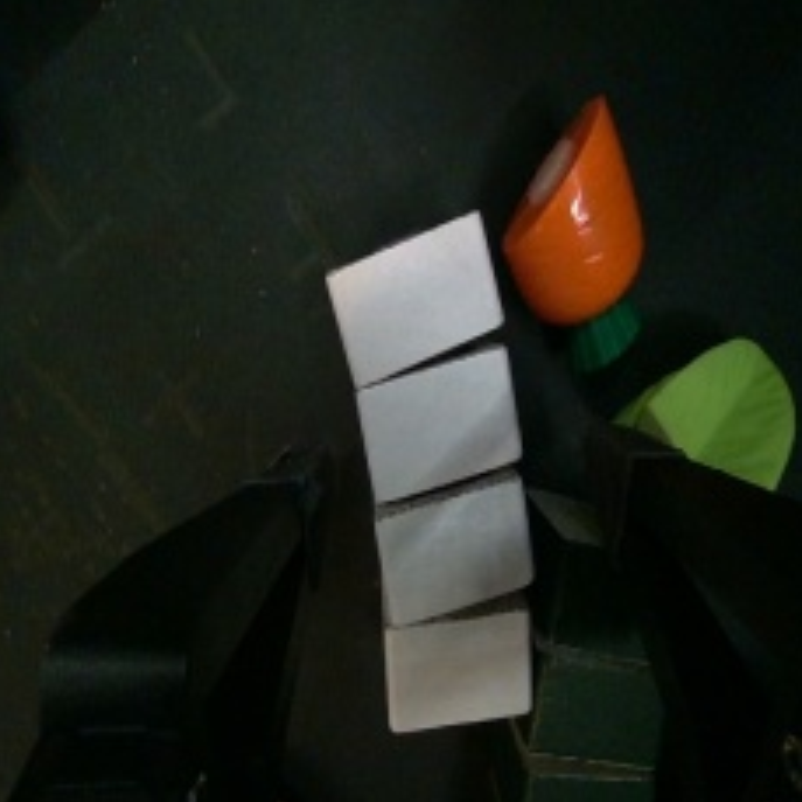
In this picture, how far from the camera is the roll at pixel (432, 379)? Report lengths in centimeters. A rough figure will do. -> The depth is 13cm.
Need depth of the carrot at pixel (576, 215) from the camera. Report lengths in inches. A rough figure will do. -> 5in, roughly.
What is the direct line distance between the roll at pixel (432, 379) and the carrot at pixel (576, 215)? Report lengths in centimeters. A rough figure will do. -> They're about 5cm apart.
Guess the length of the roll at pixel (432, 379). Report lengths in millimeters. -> About 36mm, I think.
